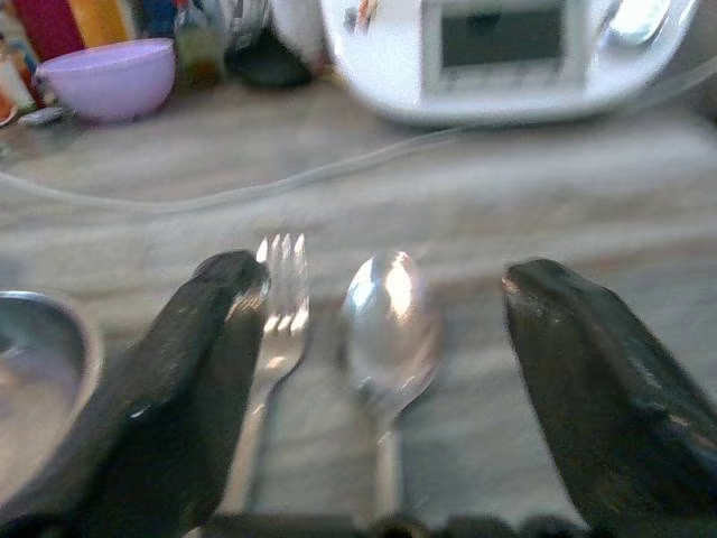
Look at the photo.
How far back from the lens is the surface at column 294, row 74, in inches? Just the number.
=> 20.9
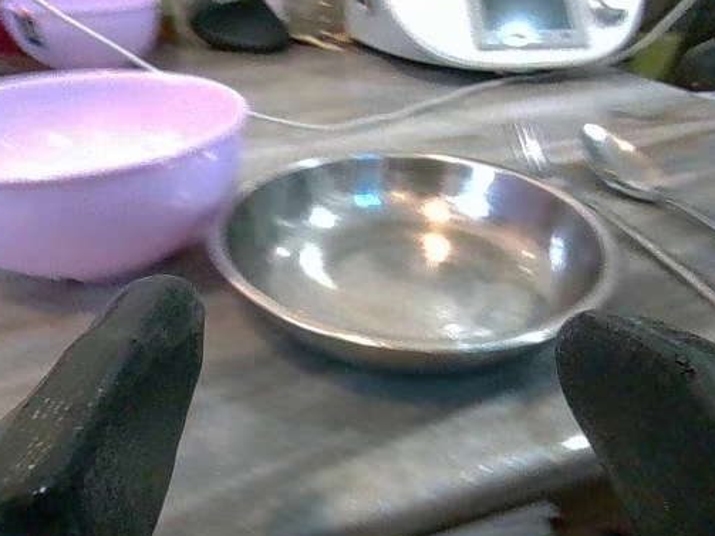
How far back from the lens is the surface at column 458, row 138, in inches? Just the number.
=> 16.5
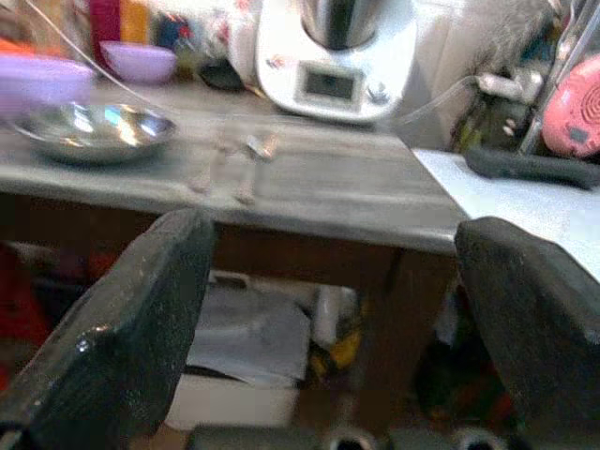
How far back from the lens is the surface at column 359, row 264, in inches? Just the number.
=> 15.6
